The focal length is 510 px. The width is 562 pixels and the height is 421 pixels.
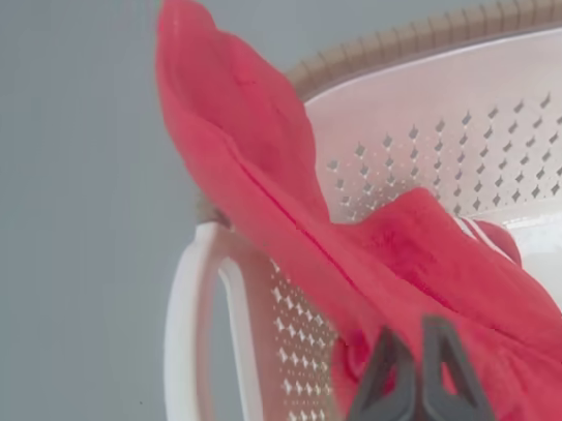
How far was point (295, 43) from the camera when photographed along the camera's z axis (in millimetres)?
403

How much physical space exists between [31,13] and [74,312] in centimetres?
23.4

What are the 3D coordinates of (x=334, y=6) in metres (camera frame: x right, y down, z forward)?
(0.042, -0.153, 0.409)

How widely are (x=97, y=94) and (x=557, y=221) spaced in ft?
1.09

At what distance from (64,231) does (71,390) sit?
10.7 centimetres

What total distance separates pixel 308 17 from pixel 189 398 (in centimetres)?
32.4

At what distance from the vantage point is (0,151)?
0.42m

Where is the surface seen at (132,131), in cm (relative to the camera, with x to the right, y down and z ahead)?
(-9.8, -5.3, 40.5)

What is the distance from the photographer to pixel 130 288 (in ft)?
1.20

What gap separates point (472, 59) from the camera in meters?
0.22

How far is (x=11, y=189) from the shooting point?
40.9 cm

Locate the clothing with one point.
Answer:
[491, 333]

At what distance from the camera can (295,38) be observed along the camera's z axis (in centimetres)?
40.5

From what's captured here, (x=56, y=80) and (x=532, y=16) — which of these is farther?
(x=56, y=80)

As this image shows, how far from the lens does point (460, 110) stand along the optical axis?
0.23m

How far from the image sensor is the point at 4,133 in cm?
42.6

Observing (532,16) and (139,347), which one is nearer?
(532,16)

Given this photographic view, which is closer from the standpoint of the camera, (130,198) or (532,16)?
(532,16)
